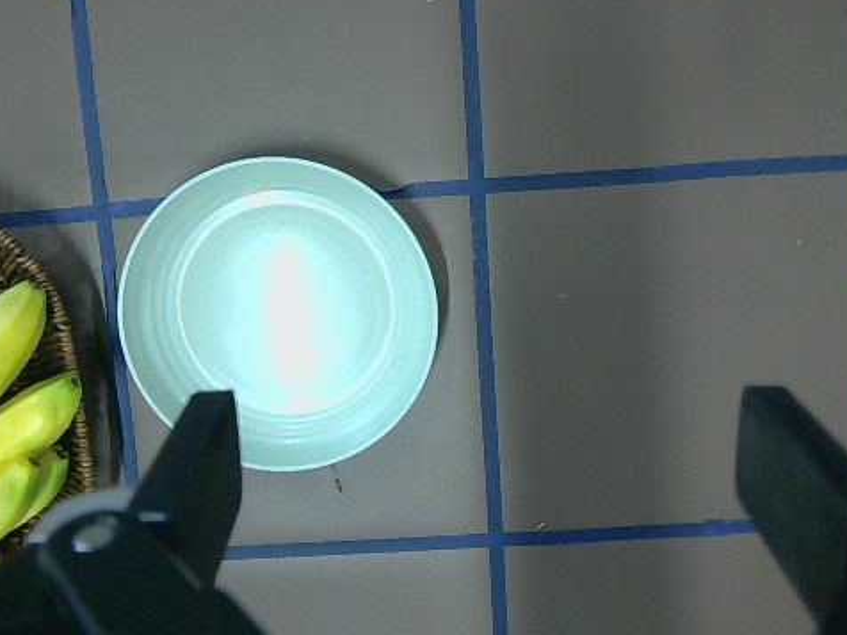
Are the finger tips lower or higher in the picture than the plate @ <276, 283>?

Lower.

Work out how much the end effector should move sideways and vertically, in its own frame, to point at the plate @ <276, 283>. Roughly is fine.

Left 11cm; down 9cm.

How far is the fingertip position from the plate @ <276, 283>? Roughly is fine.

38cm.

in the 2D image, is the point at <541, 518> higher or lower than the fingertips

Lower.

